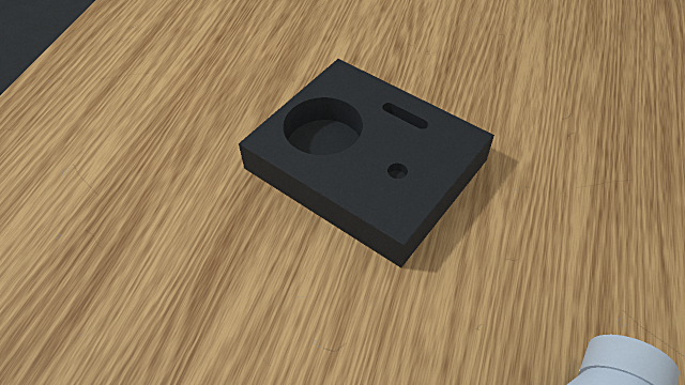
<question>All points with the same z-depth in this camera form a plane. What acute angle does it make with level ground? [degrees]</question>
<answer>37°</answer>
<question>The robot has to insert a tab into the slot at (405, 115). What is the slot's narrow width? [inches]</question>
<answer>0.3 inches</answer>
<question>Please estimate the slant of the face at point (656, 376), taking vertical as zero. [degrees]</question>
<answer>71°</answer>
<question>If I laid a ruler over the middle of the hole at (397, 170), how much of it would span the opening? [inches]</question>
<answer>0.4 inches</answer>
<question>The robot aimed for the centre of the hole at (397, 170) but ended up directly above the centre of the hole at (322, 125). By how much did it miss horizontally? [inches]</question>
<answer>1.8 inches</answer>
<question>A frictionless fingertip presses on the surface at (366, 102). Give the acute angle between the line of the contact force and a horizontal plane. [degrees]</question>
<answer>90°</answer>
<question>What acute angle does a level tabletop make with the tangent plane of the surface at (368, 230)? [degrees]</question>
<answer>89°</answer>
